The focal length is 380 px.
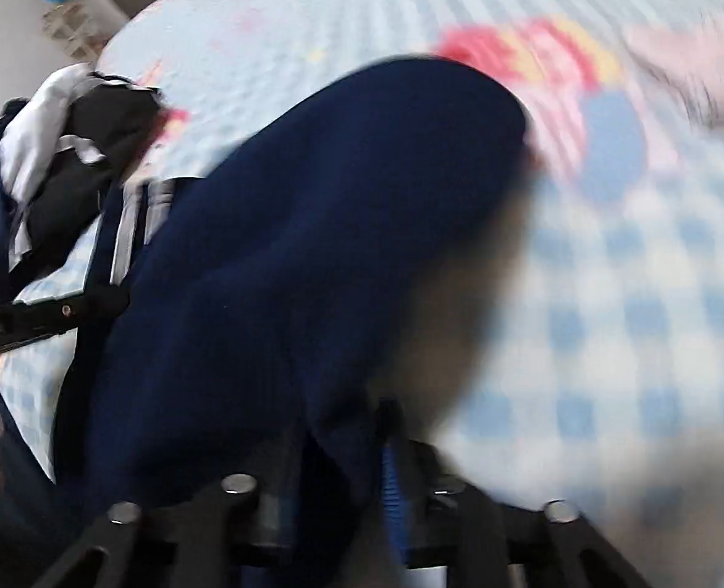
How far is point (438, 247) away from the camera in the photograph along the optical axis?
0.407 feet

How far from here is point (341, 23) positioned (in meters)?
0.300

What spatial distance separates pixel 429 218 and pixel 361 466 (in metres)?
0.082

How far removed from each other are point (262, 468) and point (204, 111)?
0.351m

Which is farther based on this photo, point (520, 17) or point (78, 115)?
point (78, 115)

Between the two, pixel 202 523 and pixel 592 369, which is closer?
pixel 202 523

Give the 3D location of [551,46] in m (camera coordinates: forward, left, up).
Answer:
(0.182, -0.125, 0.161)

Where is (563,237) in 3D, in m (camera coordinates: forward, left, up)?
(0.132, -0.079, 0.023)

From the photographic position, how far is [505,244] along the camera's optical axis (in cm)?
14.1

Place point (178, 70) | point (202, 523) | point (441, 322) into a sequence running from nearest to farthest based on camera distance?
point (202, 523) → point (441, 322) → point (178, 70)

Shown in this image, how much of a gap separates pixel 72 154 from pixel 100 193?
0.069m

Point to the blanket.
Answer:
(679,315)

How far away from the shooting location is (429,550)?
0.062 meters

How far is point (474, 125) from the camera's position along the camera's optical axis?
12.8cm

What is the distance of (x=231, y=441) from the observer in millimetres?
122

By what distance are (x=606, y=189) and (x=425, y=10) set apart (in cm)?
24.1

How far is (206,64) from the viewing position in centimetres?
40.5

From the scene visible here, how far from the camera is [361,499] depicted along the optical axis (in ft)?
0.367
